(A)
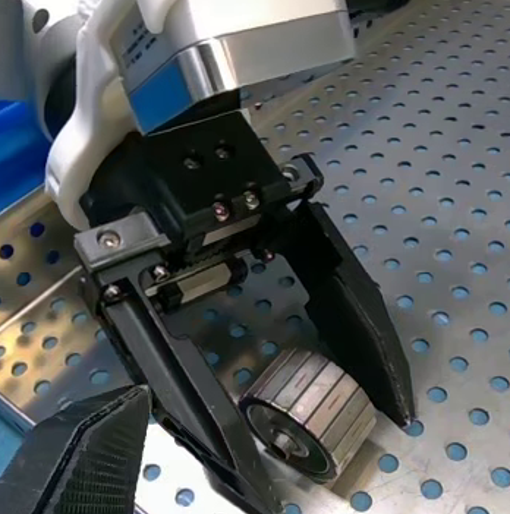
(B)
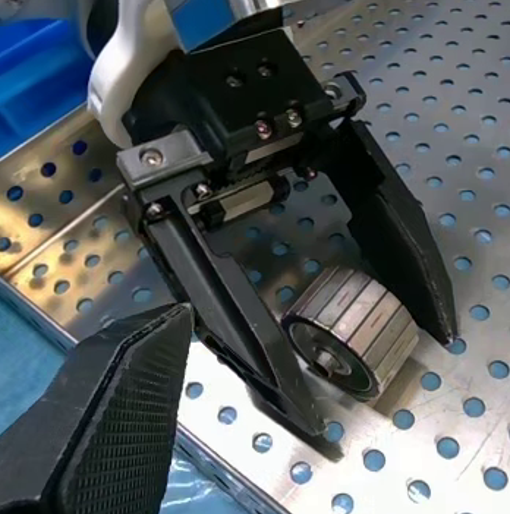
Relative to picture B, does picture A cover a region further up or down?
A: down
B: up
B
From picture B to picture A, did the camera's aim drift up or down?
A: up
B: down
A
